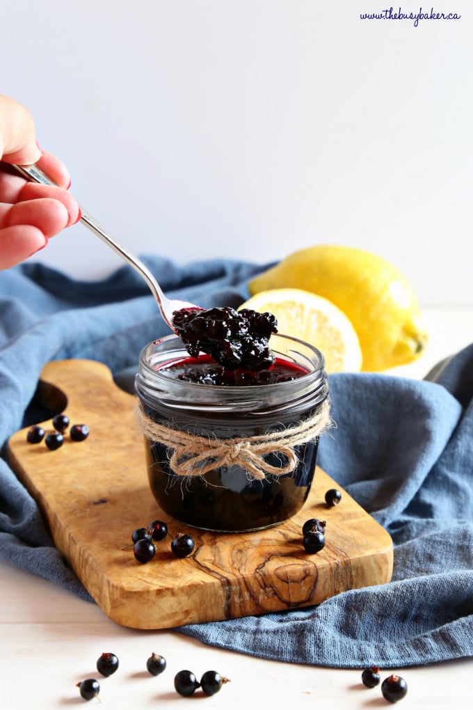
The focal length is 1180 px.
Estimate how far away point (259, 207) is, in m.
0.88
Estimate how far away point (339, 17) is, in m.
0.80
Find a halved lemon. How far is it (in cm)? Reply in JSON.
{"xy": [312, 324], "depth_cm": 66.9}
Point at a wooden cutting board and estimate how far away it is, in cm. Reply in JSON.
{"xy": [125, 502], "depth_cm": 53.7}
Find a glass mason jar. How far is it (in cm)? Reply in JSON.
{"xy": [225, 429], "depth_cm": 48.5}
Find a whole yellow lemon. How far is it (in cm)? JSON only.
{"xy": [358, 298], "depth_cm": 71.1}
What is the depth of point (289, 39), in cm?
81.4
